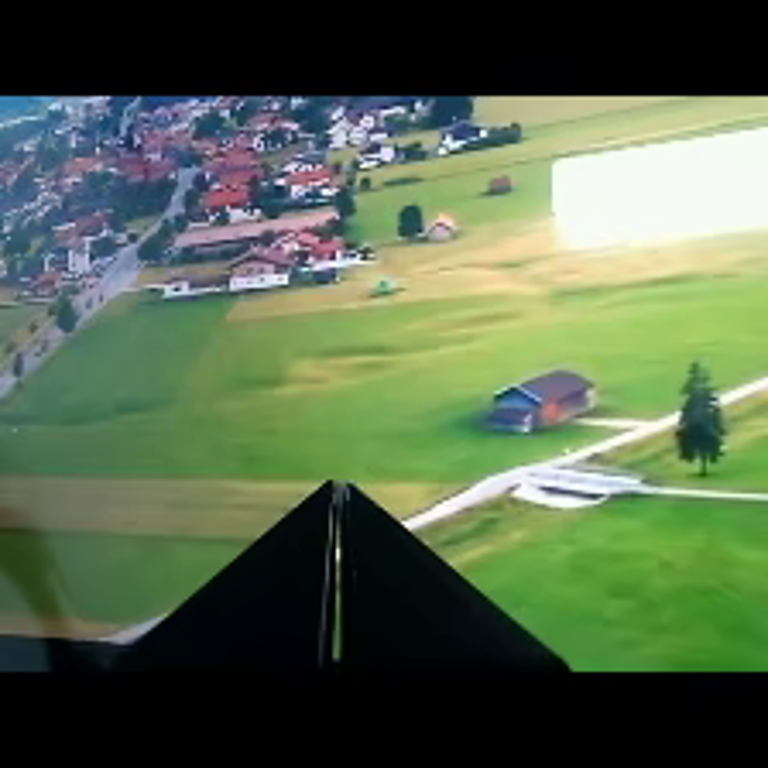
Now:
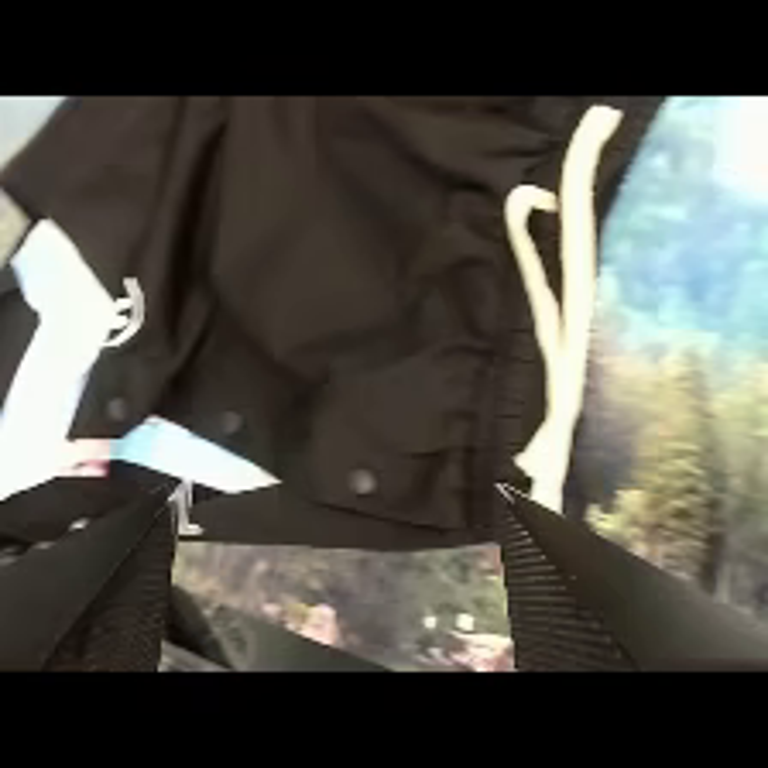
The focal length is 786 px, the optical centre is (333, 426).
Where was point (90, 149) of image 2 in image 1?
out of view
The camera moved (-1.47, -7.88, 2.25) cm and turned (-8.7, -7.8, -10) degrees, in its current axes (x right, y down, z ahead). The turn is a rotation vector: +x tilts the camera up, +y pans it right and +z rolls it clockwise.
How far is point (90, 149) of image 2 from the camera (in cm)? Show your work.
In image 1: out of view, so can't triangulate
Estimated depth: about 54.1 cm
